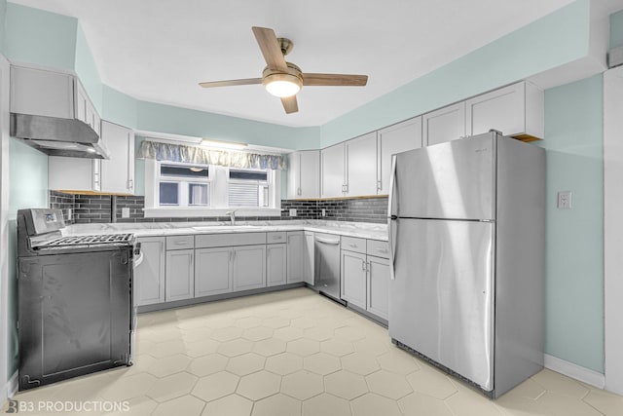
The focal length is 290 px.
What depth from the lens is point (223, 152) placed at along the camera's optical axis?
428 centimetres

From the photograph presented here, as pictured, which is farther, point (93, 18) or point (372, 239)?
point (372, 239)

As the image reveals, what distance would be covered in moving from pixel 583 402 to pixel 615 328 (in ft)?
1.73

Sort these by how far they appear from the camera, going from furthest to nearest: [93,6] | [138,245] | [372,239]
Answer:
[372,239] > [138,245] > [93,6]

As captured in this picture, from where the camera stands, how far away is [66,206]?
3.05 metres

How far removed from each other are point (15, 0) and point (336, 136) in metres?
3.22

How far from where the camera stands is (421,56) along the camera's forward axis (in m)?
2.49

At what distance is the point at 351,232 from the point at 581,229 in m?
2.05

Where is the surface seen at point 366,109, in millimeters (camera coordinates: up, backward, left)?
(1207, -3605, -675)

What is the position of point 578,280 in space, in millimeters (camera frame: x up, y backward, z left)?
(-515, -2100, -1910)

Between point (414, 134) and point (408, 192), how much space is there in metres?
0.93

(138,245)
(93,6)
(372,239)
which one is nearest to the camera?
(93,6)

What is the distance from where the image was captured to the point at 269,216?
15.5ft

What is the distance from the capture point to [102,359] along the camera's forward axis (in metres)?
2.10

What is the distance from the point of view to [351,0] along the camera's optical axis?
1.84 meters

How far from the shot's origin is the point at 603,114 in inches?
78.4

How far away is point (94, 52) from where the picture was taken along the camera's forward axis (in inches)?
95.3

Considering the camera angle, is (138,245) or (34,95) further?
(138,245)

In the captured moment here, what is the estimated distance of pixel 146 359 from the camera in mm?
2268

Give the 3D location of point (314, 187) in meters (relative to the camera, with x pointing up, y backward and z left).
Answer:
(0.32, -4.57, -0.05)

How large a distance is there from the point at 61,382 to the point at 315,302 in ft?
7.86

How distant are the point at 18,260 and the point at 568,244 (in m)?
3.78

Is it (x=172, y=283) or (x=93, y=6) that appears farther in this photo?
(x=172, y=283)
